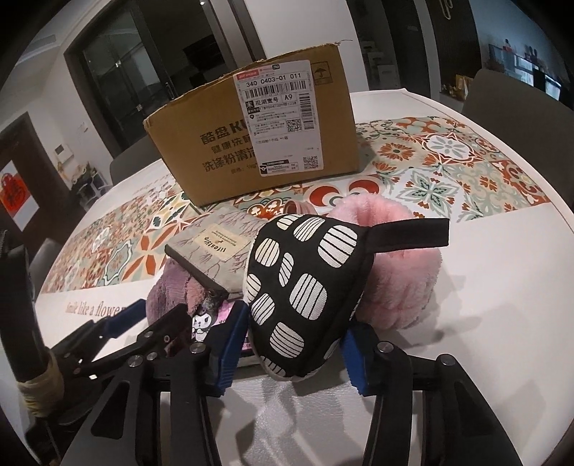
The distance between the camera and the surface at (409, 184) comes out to 21 centimetres.
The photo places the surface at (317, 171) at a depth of 24 centimetres.
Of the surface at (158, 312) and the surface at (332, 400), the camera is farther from the surface at (158, 312).
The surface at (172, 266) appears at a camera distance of 17 centimetres.
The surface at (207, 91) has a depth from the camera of 17 centimetres.
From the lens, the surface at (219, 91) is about 17 centimetres away.
